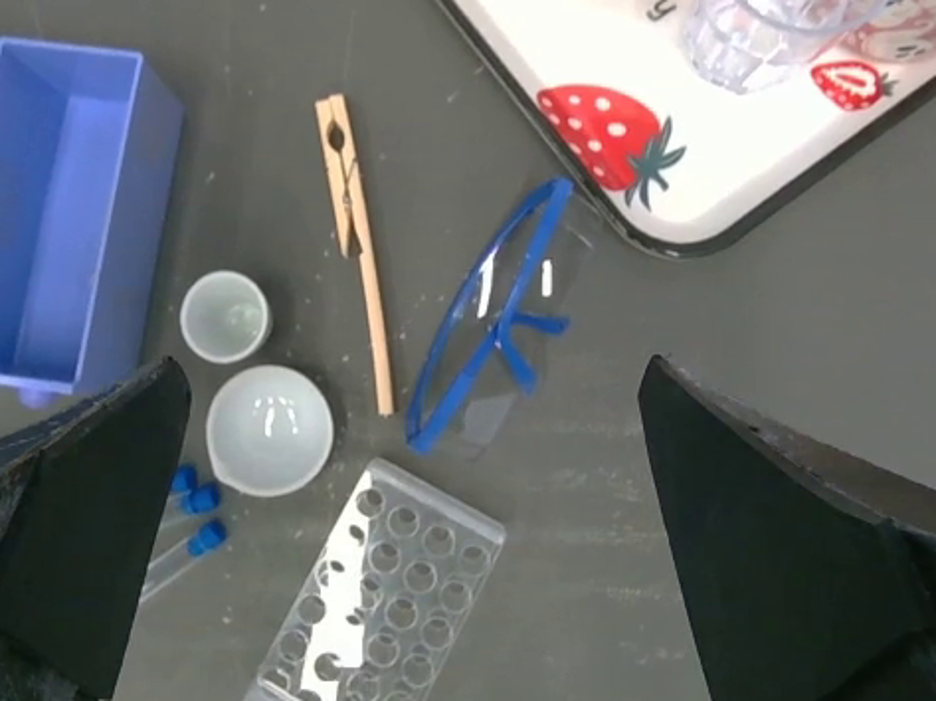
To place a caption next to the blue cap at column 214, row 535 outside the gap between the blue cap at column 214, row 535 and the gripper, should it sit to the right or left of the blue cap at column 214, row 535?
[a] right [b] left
b
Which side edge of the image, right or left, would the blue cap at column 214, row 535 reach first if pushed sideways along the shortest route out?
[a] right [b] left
b
